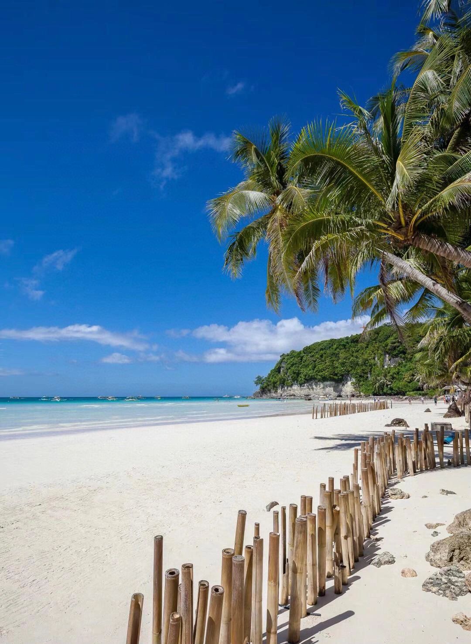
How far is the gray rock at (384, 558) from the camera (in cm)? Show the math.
Edge pixels: (371, 562), (394, 557)
True span ≈ 22.9 cm
Span in pixels = √((394 − 371)² + (562 − 557)²) = 24 px
Focal length ≈ 370 px
Depth = focal length × true span / span in pixels = 370 × 22.9 / 24 = 353.0 cm
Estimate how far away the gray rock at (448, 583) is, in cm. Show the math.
Edge pixels: (422, 586), (467, 586)
True span ≈ 36.3 cm
Span in pixels = 467 − 422 = 45 px
Depth = focal length × true span / span in pixels = 370 × 36.3 / 45 = 298.5 cm
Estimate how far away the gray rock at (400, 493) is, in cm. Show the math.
Edge pixels: (388, 494), (409, 494)
True span ≈ 30.4 cm
Span in pixels = 409 − 388 = 21 px
Depth = focal length × true span / span in pixels = 370 × 30.4 / 21 = 535.6 cm
